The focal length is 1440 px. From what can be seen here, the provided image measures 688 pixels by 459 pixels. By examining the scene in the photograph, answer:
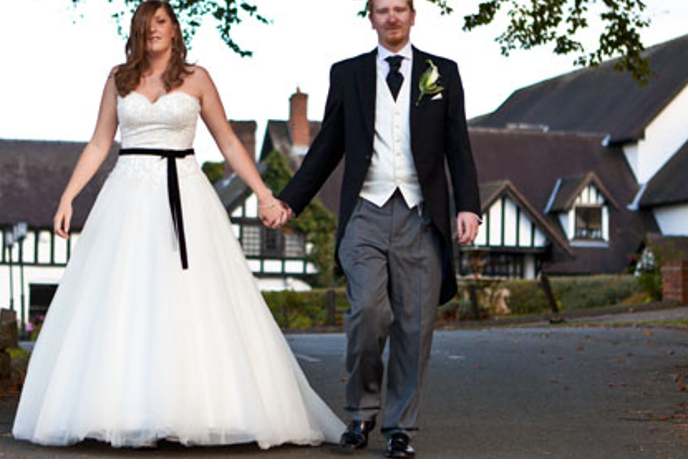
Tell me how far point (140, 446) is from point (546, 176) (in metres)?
52.6

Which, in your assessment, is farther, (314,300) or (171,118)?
(314,300)

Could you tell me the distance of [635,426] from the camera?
938cm

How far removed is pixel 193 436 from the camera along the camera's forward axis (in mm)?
7396

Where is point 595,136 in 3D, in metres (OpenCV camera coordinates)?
(10.60, -3.91, 60.98)

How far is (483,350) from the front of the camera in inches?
649

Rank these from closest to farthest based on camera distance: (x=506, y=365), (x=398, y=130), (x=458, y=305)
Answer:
(x=398, y=130), (x=506, y=365), (x=458, y=305)

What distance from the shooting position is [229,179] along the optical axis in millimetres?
67576

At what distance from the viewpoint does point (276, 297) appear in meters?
43.3

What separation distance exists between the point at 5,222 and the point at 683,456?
6143 cm

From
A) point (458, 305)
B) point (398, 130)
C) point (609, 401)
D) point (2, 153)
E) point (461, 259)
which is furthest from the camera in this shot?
point (2, 153)

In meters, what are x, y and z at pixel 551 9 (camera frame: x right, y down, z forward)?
(2.20, -2.35, 15.38)

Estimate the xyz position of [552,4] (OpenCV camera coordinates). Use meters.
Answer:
(2.21, -2.39, 15.33)

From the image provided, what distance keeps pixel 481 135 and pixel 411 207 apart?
178 feet

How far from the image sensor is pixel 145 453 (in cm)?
739

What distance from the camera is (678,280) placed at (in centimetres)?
2794

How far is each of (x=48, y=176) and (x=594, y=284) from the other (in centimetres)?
3822

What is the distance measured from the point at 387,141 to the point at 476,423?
8.67 feet

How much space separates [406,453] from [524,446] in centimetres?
103

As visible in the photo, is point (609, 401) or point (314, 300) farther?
point (314, 300)

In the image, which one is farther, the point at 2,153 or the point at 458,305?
the point at 2,153

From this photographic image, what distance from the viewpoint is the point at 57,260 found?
65.4m

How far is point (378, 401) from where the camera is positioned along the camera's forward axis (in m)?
7.76
